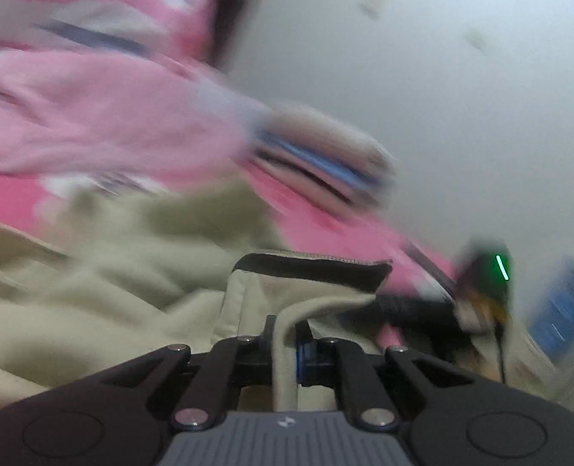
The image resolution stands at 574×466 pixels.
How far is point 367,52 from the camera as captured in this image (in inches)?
55.17

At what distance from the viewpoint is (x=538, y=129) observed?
1.00 meters

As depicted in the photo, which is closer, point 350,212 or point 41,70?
point 41,70

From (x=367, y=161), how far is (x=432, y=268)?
0.28 meters

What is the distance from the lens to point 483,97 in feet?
3.70

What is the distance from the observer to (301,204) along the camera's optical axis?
0.68 metres

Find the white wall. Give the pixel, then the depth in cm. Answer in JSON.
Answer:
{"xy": [452, 88], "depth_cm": 120.4}

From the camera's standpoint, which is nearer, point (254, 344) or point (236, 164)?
point (254, 344)

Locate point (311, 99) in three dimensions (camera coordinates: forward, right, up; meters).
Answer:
(1.615, 0.136, 0.731)

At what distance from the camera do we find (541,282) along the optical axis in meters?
1.08

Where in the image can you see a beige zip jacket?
[113, 283]

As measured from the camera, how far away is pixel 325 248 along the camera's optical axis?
531mm

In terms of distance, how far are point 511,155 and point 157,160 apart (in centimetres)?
136.0

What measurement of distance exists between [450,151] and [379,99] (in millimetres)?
427

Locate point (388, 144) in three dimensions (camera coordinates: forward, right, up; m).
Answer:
(1.432, 0.486, 0.428)

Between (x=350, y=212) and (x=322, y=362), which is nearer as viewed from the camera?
(x=322, y=362)

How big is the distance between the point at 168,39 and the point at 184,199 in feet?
1.70

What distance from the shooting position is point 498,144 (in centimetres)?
113.0

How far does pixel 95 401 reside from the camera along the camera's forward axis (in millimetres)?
57
